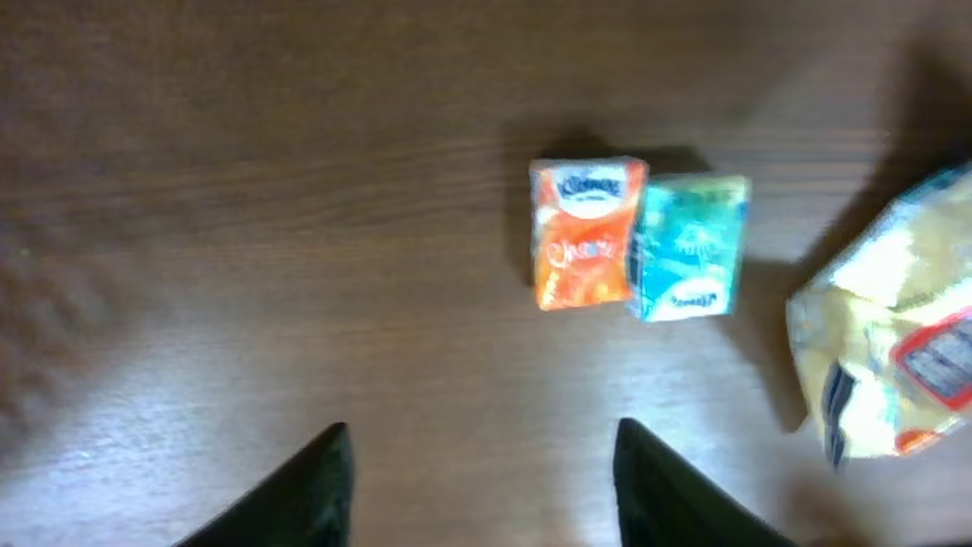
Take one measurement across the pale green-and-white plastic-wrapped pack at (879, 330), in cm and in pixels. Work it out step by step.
Actual span ≈ 13.7 cm
Edges: (879, 218), (879, 456)
Apparent span = 456 - 218 = 238 px
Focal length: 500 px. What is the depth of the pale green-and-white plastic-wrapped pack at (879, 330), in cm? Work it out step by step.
Distance = focal length · actual span / apparent span = 500 · 13.7 / 238 = 28.8 cm
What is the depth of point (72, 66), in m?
0.216
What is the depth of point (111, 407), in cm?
27.5
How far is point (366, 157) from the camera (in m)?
0.244
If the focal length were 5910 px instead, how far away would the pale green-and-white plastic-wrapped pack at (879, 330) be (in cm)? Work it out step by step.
Distance = focal length · actual span / apparent span = 5910 · 13.7 / 238 = 340.2 cm
